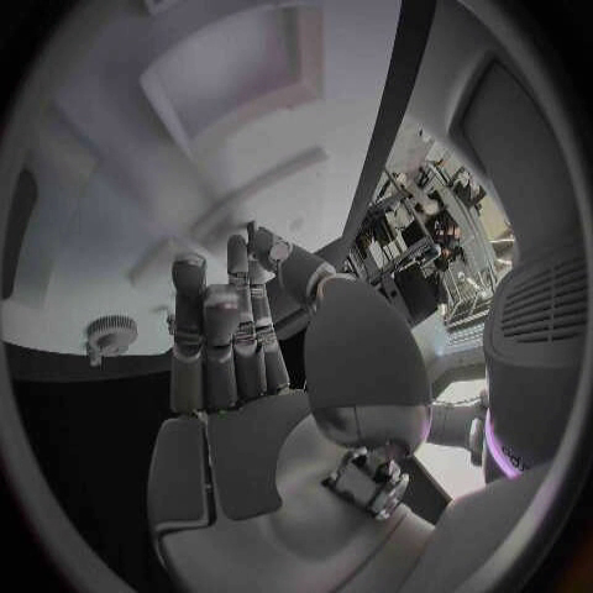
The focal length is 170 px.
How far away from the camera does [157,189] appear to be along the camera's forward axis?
0.069 m

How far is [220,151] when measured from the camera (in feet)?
0.246

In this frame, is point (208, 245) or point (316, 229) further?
point (316, 229)

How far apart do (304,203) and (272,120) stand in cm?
7.8

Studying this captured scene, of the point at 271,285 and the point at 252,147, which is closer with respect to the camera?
the point at 252,147

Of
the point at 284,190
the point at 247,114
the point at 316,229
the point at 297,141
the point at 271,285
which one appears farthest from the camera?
the point at 271,285

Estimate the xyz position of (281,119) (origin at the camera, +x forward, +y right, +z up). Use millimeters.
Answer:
(75, -6, 81)

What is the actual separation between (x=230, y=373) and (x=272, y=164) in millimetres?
109

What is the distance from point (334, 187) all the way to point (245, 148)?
9.9 centimetres

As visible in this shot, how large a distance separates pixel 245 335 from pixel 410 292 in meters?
1.260

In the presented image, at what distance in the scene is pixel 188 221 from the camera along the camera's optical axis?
10.0 centimetres

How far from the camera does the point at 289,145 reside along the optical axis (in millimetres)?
92

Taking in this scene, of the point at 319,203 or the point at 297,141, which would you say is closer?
the point at 297,141

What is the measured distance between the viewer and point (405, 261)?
3.646 ft

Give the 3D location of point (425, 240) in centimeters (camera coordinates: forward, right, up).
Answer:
(95.8, 96.8, 32.4)

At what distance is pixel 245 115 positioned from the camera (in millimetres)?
65

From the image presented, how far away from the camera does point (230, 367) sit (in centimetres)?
8.8

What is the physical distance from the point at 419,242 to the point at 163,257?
1.372m

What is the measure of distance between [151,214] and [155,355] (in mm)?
296

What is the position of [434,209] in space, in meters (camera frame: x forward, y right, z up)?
(1.723, 1.999, 0.977)

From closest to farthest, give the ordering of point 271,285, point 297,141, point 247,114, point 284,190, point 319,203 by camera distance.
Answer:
point 247,114 → point 297,141 → point 284,190 → point 319,203 → point 271,285

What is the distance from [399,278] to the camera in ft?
3.579

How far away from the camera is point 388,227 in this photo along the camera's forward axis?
1.108 m
